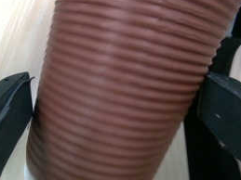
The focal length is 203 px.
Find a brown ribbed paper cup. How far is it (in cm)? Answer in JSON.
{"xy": [130, 72], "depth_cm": 6.5}
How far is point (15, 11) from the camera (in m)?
0.29
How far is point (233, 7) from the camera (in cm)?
8.4
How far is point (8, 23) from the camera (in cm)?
27.6
